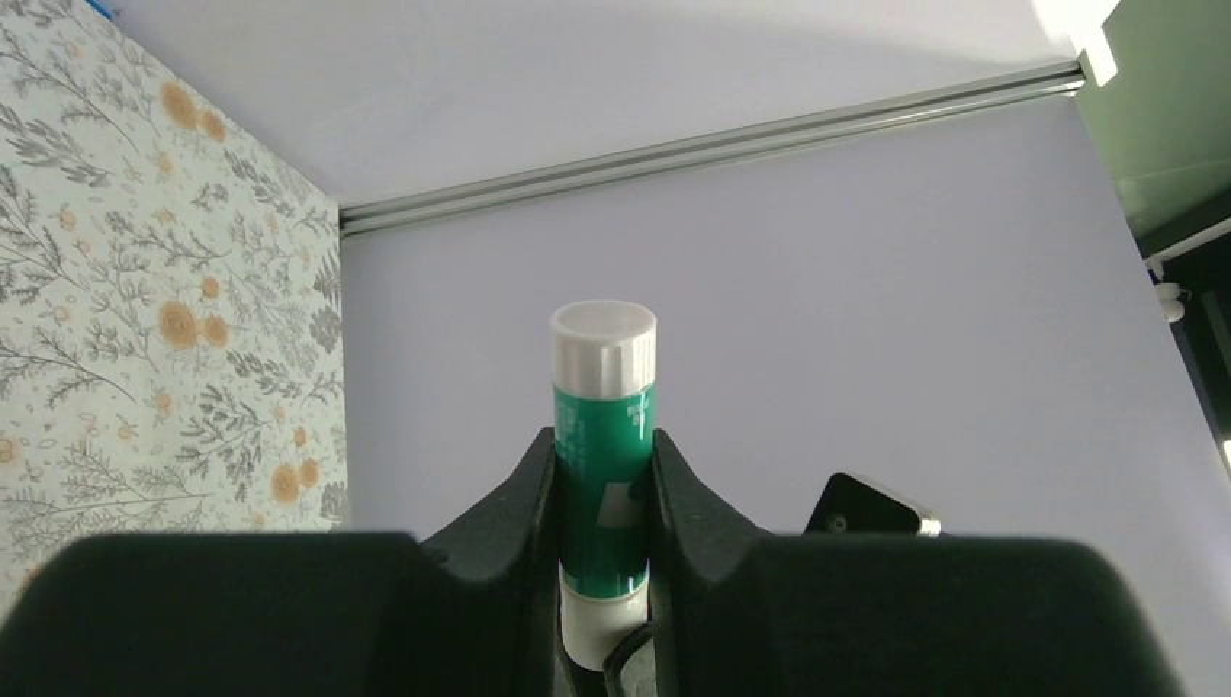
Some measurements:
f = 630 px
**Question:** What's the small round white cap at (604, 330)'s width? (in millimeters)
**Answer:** 18mm.

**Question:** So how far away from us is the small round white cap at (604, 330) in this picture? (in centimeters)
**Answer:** 11.0cm.

